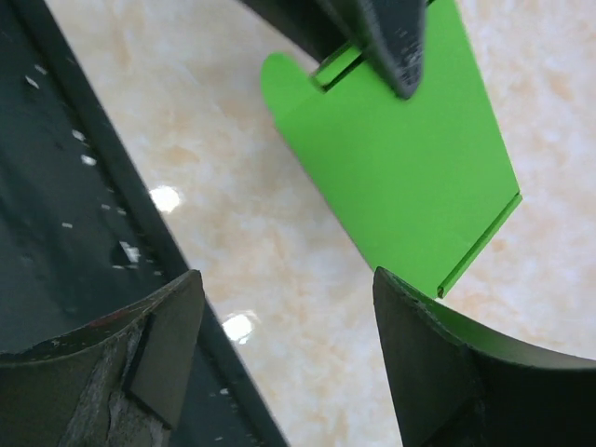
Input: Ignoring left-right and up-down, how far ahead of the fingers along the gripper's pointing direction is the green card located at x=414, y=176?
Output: 48 mm
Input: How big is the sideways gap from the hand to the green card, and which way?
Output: 59 mm right
